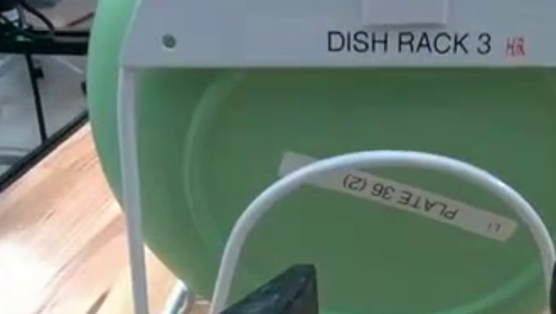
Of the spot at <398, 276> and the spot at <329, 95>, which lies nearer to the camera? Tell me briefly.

Closer: the spot at <329, 95>

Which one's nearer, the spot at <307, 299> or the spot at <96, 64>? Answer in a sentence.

The spot at <307, 299> is closer to the camera.

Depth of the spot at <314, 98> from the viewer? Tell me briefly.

About 0.187 m.

